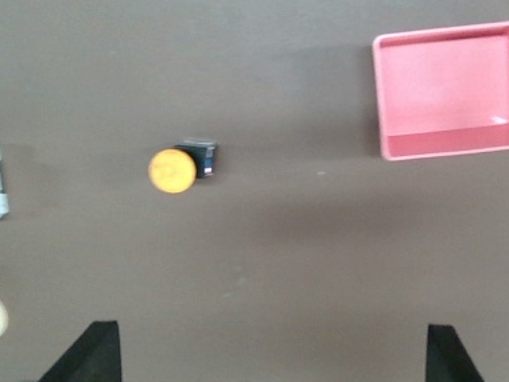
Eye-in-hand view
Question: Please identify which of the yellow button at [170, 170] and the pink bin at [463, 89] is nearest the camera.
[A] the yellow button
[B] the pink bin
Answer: [A] the yellow button

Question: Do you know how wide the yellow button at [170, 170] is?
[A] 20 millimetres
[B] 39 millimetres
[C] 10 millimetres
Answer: [B] 39 millimetres

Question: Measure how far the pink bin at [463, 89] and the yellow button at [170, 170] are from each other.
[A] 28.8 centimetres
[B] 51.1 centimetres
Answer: [A] 28.8 centimetres

